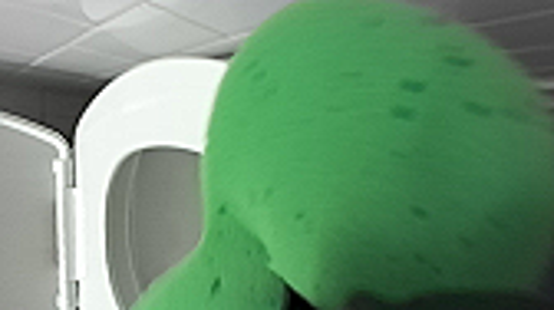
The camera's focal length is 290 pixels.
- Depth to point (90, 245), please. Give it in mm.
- Roughly 378 millimetres.
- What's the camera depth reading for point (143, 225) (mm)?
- 426 millimetres from the camera.
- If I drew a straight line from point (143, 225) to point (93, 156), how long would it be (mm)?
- Looks like 124 millimetres.
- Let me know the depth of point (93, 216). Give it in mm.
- The depth is 376 millimetres.
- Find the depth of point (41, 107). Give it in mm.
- Roughly 647 millimetres.
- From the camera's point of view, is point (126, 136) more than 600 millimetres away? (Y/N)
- N
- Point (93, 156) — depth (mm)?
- Roughly 369 millimetres.
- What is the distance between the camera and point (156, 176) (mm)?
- 423 millimetres from the camera.
